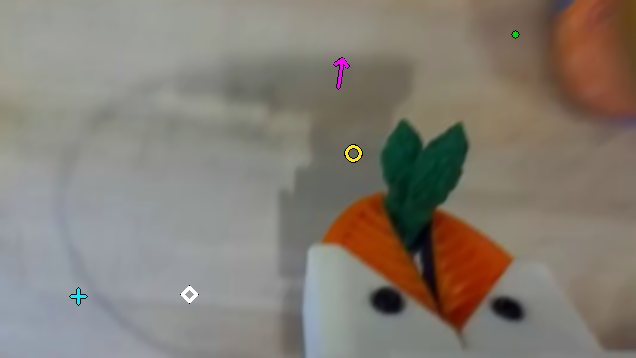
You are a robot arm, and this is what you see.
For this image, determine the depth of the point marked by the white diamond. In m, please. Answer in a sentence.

The point marked by the white diamond has a depth from the camera of 0.335m.

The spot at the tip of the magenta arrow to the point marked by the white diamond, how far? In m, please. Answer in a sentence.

The straight-line distance between the spot at the tip of the magenta arrow and the point marked by the white diamond is 0.214m.

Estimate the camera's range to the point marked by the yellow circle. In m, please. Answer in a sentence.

From the lens, the point marked by the yellow circle is about 0.334m away.

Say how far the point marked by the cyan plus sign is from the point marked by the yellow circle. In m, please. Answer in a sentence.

Taking depth into account, the point marked by the cyan plus sign and the point marked by the yellow circle are 0.240m apart.

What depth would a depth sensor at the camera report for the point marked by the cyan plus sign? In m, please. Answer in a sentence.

The estimated depth of the point marked by the cyan plus sign from the camera is 0.328m.

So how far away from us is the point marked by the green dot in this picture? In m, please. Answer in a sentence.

The point marked by the green dot lies at roughly 0.332m from the camera.

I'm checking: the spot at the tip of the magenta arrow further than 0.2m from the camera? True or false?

true

